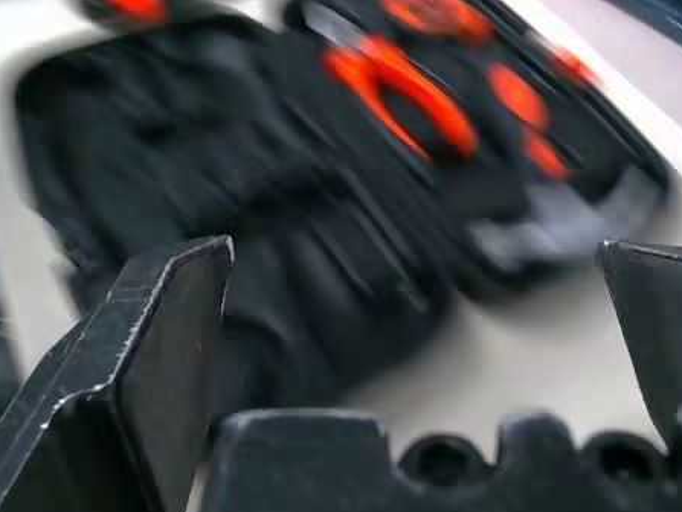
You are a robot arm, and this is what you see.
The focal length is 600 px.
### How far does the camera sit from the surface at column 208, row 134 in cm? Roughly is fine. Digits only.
32

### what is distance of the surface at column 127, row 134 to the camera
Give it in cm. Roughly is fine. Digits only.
33

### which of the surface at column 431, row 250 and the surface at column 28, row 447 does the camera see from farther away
surface at column 431, row 250

